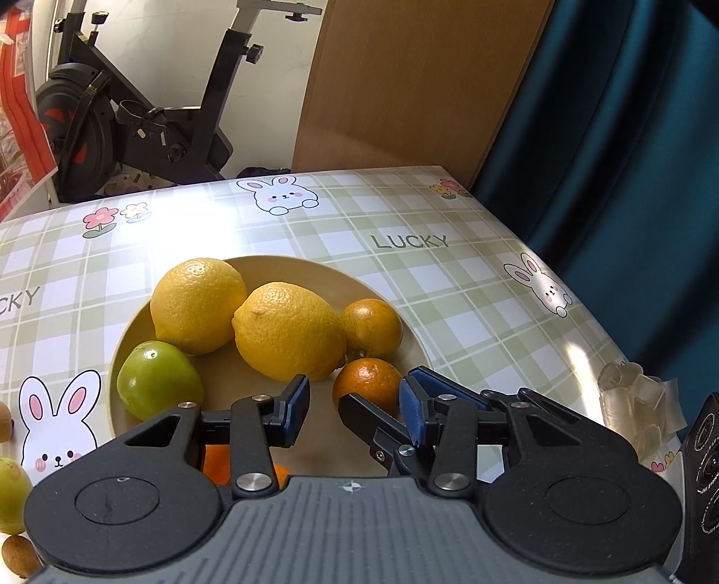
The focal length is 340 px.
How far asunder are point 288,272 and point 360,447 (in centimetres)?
13.0

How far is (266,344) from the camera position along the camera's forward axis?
0.165 meters

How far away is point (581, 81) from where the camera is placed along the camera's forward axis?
1.058ft

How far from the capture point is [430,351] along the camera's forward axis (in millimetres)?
249

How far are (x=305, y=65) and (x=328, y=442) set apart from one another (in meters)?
1.128

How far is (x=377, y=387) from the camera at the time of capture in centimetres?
17.0

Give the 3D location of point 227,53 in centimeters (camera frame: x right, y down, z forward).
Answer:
(-30.0, -60.2, 60.1)

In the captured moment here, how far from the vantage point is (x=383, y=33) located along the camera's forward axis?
359mm

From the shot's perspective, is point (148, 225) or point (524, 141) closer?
point (148, 225)

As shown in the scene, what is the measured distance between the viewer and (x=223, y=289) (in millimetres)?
179

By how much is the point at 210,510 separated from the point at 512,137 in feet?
1.887

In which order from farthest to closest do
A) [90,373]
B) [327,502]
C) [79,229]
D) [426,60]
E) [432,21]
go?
[426,60]
[432,21]
[79,229]
[90,373]
[327,502]

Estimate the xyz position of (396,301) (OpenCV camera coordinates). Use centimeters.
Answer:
(3.7, -0.2, 27.6)

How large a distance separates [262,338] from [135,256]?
171 millimetres

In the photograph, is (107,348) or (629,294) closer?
(107,348)

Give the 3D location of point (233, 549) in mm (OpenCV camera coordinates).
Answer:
(-20, 41, 42)

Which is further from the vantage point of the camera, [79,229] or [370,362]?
[79,229]

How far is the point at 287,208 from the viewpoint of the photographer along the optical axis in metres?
0.331

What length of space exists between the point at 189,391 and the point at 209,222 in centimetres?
19.2

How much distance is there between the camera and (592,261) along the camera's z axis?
370 mm

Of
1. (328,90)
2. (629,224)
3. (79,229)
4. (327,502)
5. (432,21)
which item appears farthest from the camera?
(328,90)

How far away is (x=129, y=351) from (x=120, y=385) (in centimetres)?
3.3

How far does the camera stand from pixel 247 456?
0.071 metres
